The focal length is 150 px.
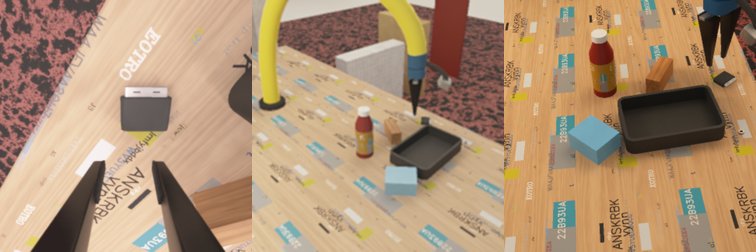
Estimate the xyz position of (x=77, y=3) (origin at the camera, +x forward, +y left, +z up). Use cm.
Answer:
(77.4, 24.1, 61.4)

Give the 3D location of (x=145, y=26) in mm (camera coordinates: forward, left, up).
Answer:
(104, -14, 67)

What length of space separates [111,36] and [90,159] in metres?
0.106

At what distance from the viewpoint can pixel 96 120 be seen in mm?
132

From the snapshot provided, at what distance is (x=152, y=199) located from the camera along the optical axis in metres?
0.170

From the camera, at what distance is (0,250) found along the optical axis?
20.9 cm

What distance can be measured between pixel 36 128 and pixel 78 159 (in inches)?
1.83

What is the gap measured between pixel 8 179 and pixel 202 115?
0.197 m

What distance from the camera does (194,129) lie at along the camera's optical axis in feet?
0.442

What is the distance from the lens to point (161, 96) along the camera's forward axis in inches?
4.49

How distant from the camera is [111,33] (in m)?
0.106

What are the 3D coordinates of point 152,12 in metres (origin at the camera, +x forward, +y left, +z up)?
(0.101, -0.017, 0.074)

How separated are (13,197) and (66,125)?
11.2 centimetres

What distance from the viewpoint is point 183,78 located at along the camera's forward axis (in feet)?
0.386

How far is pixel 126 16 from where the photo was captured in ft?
0.335

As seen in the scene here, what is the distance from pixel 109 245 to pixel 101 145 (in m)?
0.152

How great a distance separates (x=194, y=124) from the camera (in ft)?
0.436

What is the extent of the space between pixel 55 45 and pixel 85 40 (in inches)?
35.78
